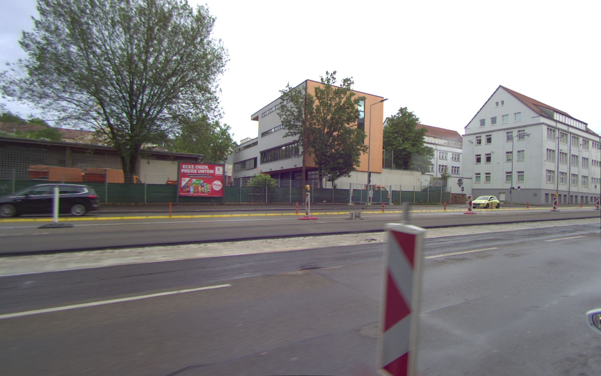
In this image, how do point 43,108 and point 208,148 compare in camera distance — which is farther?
point 208,148

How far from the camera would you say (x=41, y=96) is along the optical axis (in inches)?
710

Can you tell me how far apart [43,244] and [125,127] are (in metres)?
15.4

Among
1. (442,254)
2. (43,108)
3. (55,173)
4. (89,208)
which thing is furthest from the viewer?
(55,173)

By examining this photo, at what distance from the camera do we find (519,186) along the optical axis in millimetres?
57759

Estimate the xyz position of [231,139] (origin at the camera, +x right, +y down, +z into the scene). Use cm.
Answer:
(-1483, -1010, 6397)

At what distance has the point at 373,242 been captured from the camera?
28.8 feet

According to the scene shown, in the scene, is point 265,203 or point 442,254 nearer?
point 442,254

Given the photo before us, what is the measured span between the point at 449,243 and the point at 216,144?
57.5 meters

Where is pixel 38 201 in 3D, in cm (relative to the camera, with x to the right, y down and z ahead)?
(-1317, 53, 1534)

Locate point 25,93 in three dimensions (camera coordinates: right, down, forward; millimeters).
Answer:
(-16934, -5666, 18820)

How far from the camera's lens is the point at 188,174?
81.4 feet

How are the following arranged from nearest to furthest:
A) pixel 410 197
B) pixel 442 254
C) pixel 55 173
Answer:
pixel 442 254
pixel 55 173
pixel 410 197

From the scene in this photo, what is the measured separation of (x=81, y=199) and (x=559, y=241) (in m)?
20.8

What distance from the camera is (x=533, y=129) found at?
56.0 meters

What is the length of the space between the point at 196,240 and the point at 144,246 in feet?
4.15

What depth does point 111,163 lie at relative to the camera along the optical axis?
1246 inches

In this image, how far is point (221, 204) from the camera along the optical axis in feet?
81.1

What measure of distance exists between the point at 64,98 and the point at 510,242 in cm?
2443

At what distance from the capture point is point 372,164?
1659 inches

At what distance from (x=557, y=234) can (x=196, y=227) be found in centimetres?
1281

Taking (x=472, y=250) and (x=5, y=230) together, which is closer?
(x=472, y=250)

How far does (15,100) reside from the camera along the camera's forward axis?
1889 cm
